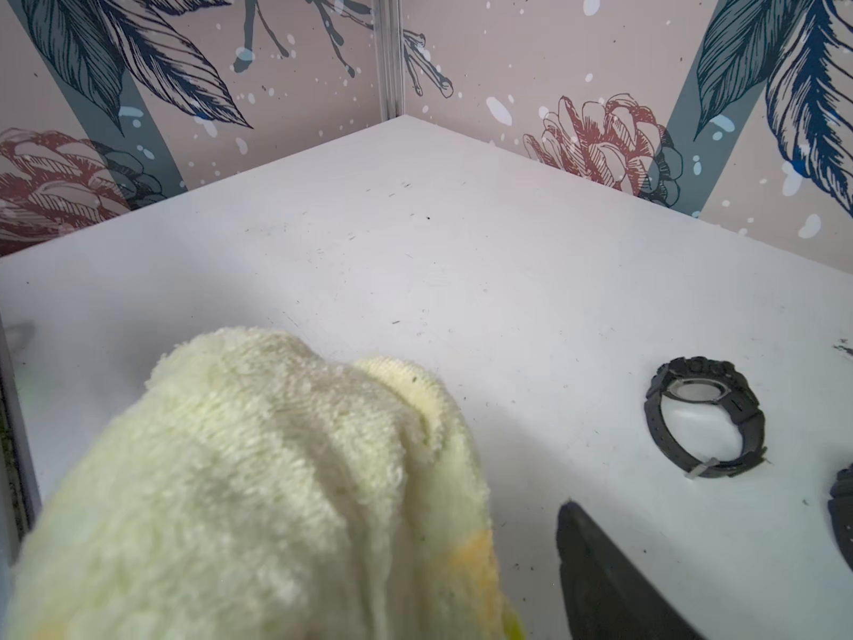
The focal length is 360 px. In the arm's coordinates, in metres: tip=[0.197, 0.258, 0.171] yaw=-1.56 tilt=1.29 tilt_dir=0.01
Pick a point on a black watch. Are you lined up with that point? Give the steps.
Black watch: pixel (698, 381)
Going straight down, the gripper lands at: (431, 634)
Error right in the picture ≈ 0.202 m
Error up in the picture ≈ 0.136 m
Picture right, in the arm's axes = (cos(yaw), sin(yaw)) = (cos(-1.56), sin(-1.56)) = (0.011, -1.000)
Picture up, in the arm's axes = (-sin(yaw), cos(yaw)) = (1.000, 0.011)
Move = error right · picture right + error up · picture up = 0.202 · (0.011, -1.000) + 0.136 · (1.000, 0.011) = (0.138, -0.201) m
New position = tip + move = (0.197, 0.258) + (0.138, -0.201) = (0.335, 0.057) m
Distance to move = √(0.138² + (-0.201)²) = 0.244 m
Lined up (within 0.02 m)? 0.244 ≥ 0.02, so no
